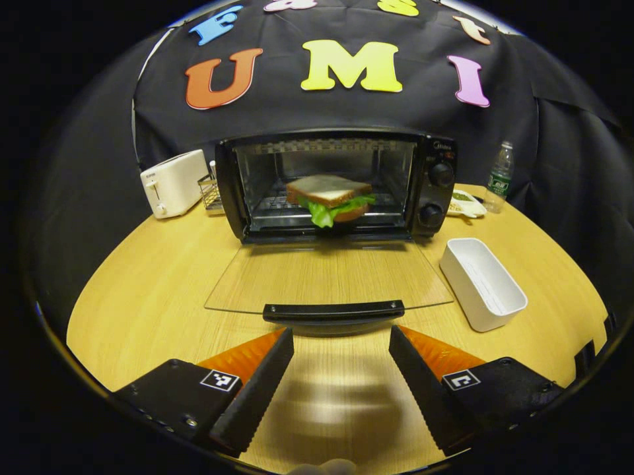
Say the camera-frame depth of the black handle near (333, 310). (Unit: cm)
17.8 cm
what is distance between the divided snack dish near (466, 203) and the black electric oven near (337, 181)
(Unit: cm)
31.3 cm
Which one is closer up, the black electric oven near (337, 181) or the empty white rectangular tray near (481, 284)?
The empty white rectangular tray
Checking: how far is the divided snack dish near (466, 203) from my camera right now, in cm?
38.4 cm
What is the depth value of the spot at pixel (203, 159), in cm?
50.6 cm
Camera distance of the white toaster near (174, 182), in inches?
15.6 in
